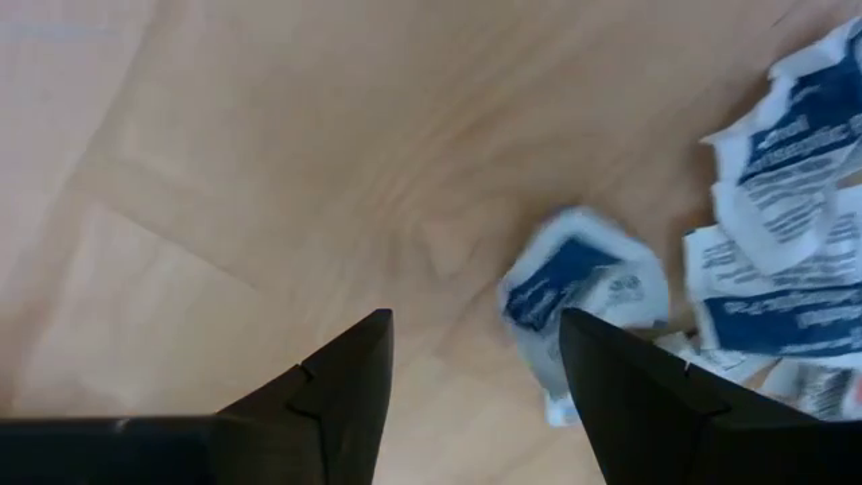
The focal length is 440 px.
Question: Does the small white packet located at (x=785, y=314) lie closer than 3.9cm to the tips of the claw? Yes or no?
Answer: no

